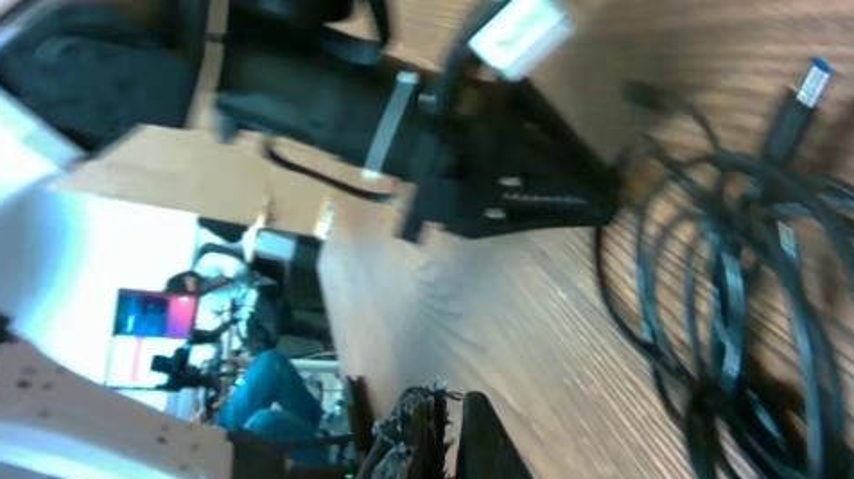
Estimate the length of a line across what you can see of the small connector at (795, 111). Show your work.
Real span ≈ 4.1 cm
Opposite edges: (772, 161), (819, 60)
Span in pixels = √((819 − 772)² + (161 − 60)²) = 111 px
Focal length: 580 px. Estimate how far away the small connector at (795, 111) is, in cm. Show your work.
Depth = focal length × real span / span in pixels = 580 × 4.1 / 111 = 21.4 cm
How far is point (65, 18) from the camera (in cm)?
22.5
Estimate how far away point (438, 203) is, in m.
0.268
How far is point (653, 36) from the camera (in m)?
0.307
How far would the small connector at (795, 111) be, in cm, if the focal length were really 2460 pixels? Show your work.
Depth = focal length × real span / span in pixels = 2460 × 4.1 / 111 = 90.9 cm
